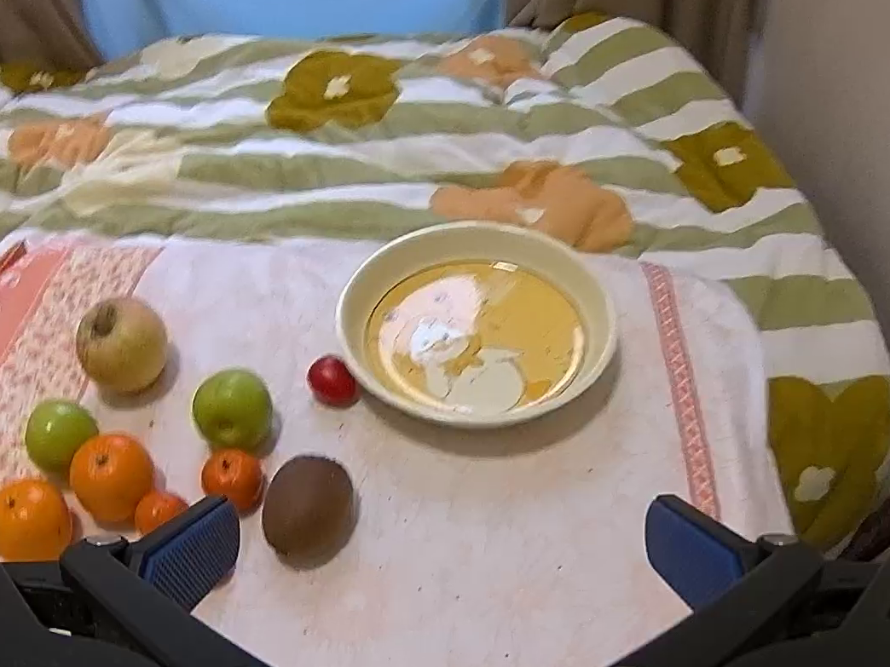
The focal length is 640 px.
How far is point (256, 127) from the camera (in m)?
1.056
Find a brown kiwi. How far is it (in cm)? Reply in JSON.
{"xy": [309, 510], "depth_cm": 34.6}
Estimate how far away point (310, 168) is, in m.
0.957
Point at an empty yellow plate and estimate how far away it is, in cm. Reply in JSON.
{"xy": [480, 324], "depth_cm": 47.7}
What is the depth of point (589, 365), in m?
0.424
